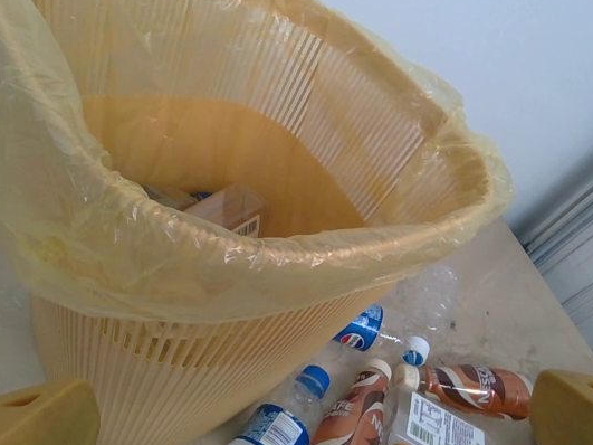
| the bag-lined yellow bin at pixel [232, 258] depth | 0.136 metres |
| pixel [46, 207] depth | 0.138 metres |
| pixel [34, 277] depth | 0.180 metres |
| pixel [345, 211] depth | 0.366 metres |
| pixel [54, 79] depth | 0.152 metres |
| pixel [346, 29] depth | 0.340 metres |
